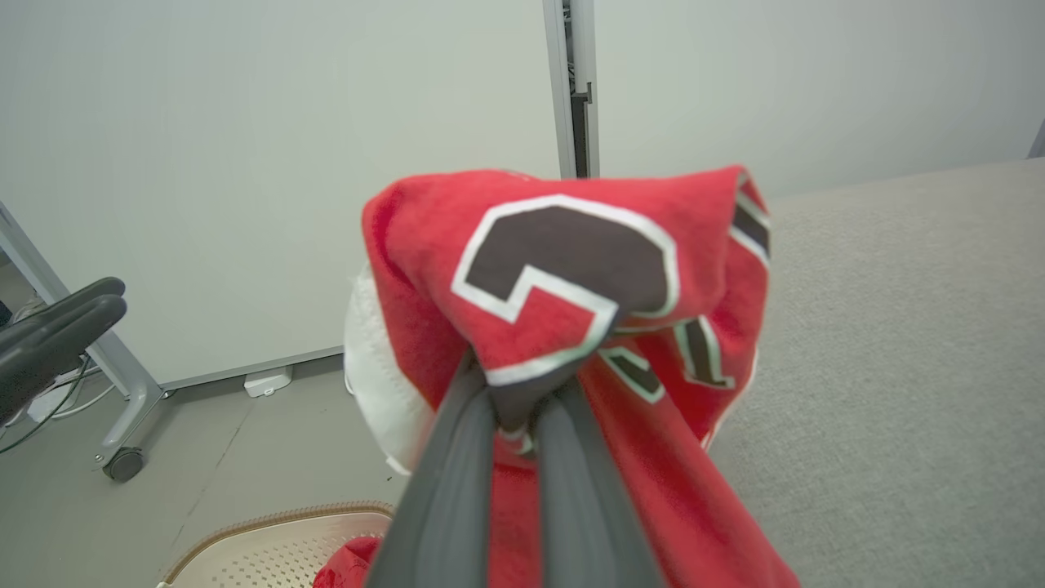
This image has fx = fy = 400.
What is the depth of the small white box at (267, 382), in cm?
81.6
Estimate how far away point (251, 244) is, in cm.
70.8
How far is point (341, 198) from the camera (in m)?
0.691
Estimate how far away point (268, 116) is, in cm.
60.8
